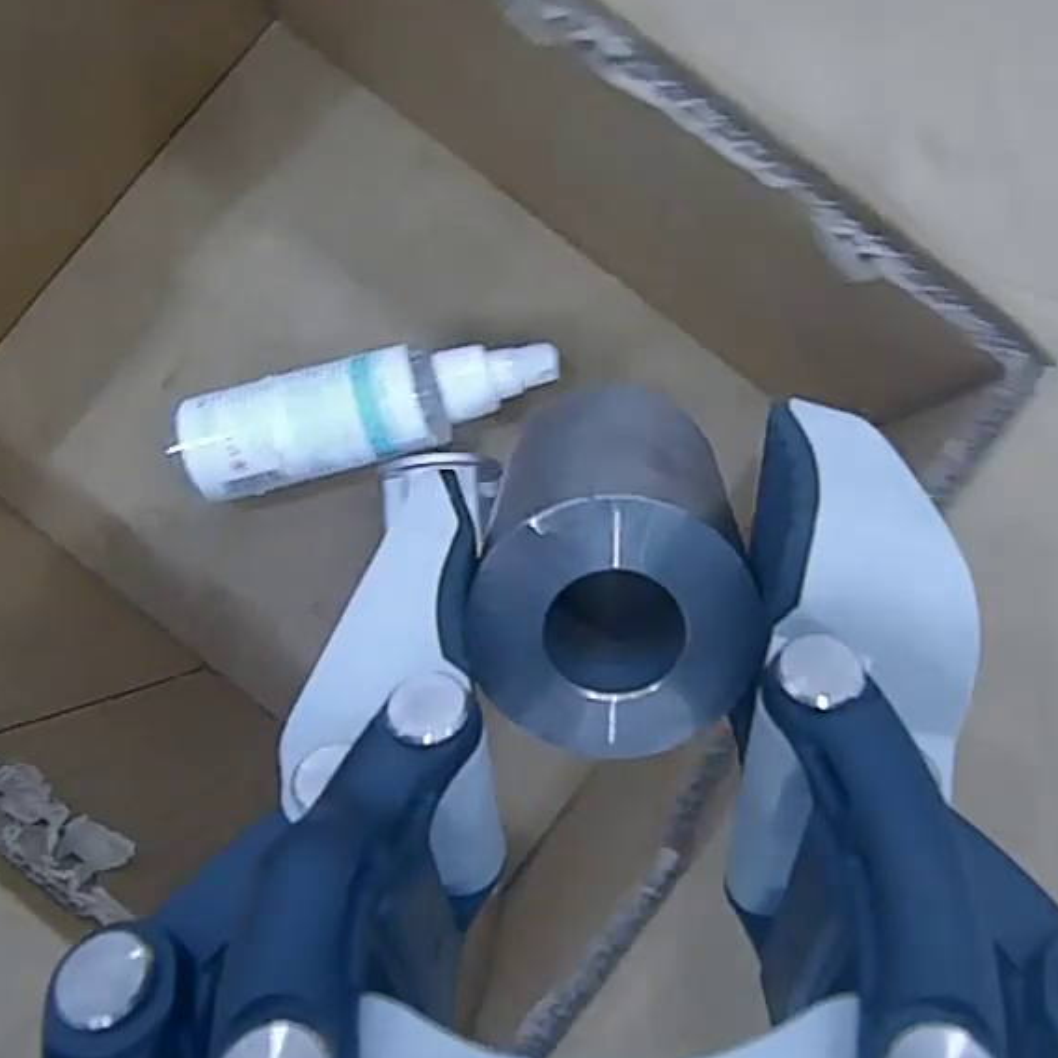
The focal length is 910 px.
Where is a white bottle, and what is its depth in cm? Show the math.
Location: (360, 405)
Opposite edges: (175, 458), (560, 360)
Span in pixels = sqrt((560 - 175)^2 + (458 - 360)^2) = 397 px
True span ≈ 13.6 cm
Distance = focal length * true span / span in pixels = 910 * 13.6 / 397 = 31.2 cm
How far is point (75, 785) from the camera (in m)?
0.236
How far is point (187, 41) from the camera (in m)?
0.330
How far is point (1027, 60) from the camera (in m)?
0.201
